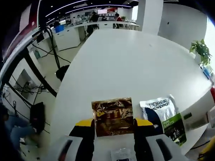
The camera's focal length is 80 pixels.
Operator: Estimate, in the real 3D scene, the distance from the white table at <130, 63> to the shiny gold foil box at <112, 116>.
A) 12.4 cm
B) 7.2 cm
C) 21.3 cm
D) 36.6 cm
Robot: C)
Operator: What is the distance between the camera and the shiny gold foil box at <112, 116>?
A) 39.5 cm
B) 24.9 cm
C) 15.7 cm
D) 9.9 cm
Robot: D)
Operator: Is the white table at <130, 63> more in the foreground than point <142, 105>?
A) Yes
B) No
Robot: B)
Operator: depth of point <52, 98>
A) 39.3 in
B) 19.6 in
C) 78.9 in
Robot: A)
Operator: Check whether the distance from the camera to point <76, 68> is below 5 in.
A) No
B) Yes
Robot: A)
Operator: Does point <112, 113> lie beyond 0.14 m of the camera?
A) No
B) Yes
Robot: A)
